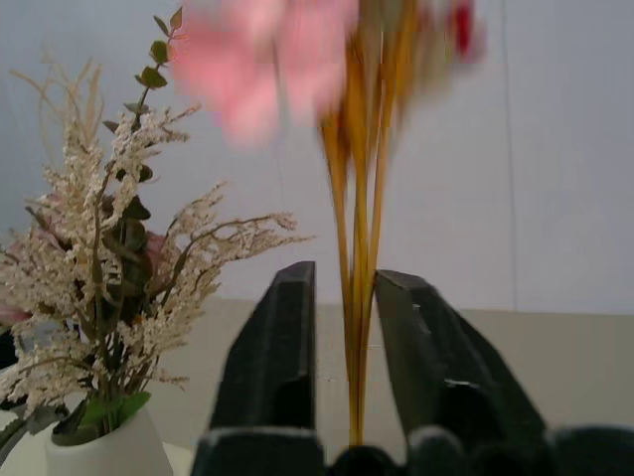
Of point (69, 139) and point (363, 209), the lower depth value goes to point (363, 209).
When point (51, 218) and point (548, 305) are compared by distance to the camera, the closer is point (51, 218).
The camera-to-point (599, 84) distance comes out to 19.8 in.
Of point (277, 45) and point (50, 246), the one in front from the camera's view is point (277, 45).
